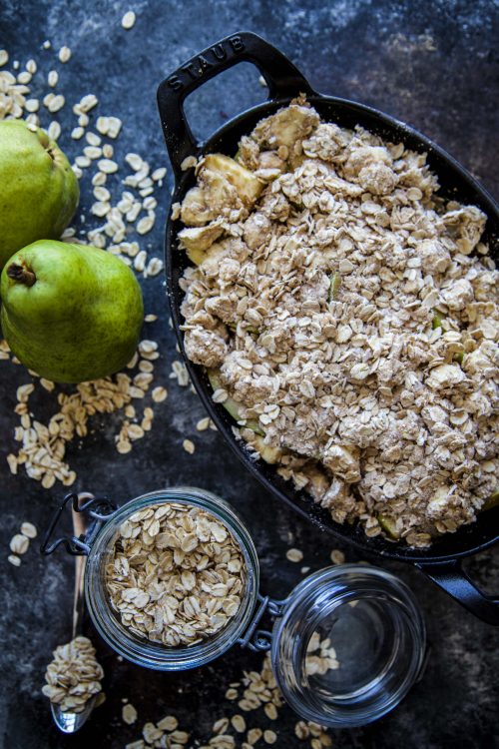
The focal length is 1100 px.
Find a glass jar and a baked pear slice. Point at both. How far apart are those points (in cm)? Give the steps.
Glass jar: pixel (307, 637), depth ~ 63.3 cm
Baked pear slice: pixel (236, 177), depth ~ 59.9 cm
Gap in the image plane ~ 26.2 cm
Depth gap = 63.3 - 59.9 = 3.4 cm
Total distance = sqrt(gap in the image plane**2 + depth gap**2) = sqrt(26.2**2 + 3.4**2) = 26.4 cm
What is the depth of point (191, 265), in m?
0.62
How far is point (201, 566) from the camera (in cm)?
62.0
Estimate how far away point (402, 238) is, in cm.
59.4
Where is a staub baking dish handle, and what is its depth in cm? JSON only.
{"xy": [212, 67], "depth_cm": 58.4}
